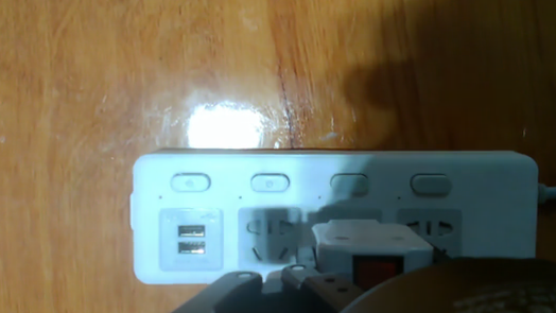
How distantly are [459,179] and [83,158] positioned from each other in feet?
0.699

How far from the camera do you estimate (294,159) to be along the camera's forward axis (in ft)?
0.830

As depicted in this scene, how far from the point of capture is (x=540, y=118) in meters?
0.281

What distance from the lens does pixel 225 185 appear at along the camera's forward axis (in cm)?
25.4

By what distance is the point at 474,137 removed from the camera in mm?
282

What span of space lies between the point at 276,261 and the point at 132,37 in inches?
6.02

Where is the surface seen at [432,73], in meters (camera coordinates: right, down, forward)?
(0.090, -0.048, 0.280)

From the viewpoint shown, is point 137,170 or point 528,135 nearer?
point 137,170

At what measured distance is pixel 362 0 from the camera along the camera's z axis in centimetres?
27.8

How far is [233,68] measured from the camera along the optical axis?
281mm

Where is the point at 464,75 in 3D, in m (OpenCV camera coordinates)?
(0.109, -0.047, 0.280)

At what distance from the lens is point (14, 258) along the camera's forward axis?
28.9 centimetres

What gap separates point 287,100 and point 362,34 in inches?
2.30

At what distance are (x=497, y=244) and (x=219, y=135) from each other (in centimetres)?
16.4

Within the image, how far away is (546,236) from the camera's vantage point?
28.5cm

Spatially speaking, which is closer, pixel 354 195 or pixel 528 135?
pixel 354 195

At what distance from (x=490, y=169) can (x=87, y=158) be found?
0.226 m

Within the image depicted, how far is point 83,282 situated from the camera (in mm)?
290

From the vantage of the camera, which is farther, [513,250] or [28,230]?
[28,230]

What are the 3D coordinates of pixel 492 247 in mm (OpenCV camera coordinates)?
(113, 48, 254)

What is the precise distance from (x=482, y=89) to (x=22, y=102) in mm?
269
